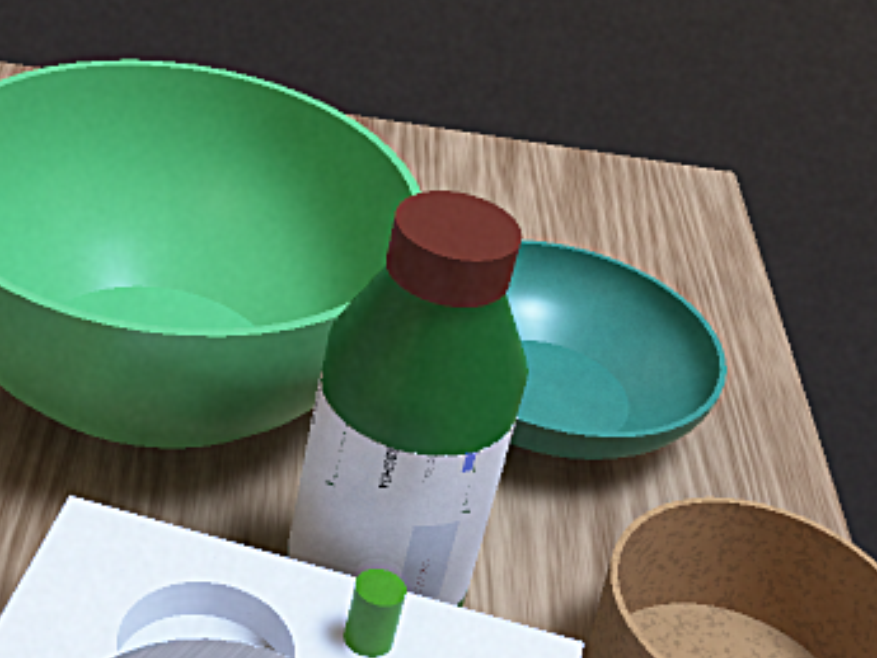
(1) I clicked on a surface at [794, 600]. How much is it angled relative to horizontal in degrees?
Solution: 85
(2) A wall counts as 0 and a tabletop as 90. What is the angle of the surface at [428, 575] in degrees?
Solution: 0
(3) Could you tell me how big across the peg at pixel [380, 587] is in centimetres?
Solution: 1.2
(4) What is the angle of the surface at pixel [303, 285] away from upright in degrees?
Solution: 42
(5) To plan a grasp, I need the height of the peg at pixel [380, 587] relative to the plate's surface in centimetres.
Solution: 1.7
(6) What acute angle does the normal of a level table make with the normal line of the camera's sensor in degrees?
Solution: 55
